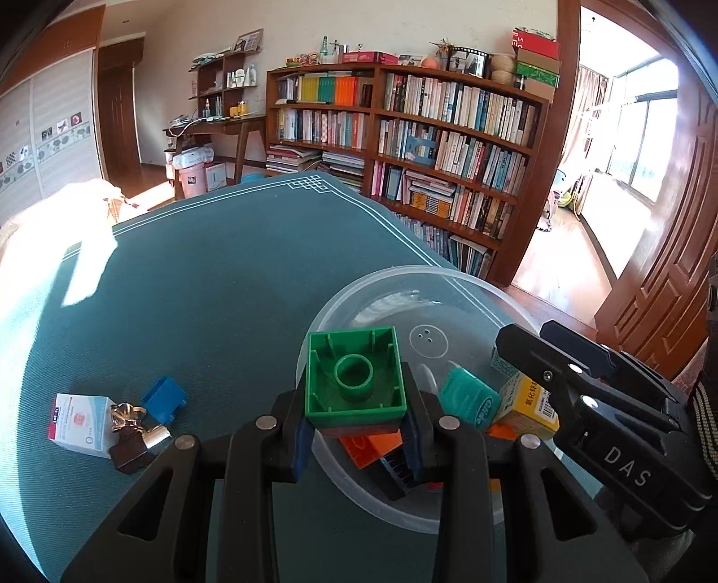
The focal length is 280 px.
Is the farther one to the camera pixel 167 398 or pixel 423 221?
pixel 423 221

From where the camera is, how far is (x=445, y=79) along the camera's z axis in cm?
92.1

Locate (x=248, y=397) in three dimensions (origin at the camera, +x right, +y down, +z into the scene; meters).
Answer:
(-0.079, 0.074, 0.189)

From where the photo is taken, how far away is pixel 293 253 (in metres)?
0.32

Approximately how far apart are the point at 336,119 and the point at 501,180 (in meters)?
0.96

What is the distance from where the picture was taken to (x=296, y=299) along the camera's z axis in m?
0.27

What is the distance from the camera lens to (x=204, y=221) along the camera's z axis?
1.202ft

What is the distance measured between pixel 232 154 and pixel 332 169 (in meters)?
1.25

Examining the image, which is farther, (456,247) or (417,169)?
(456,247)

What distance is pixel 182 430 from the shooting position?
0.520ft

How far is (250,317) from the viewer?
24.5 centimetres

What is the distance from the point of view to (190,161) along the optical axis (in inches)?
76.72

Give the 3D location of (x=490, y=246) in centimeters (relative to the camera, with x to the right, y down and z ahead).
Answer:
(68.9, -26.8, 125.4)

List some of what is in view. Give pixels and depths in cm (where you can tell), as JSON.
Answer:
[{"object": "blue brick", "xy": [164, 399], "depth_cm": 14.9}, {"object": "brown fob", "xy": [133, 435]}, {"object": "white box", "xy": [79, 424]}, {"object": "clear plastic bowl", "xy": [341, 305]}, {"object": "green brick", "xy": [355, 372], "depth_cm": 9.4}]

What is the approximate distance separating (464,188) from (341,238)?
1.12 metres

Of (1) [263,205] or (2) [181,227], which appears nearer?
(2) [181,227]

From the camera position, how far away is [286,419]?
0.259 ft

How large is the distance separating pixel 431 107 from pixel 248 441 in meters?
1.43
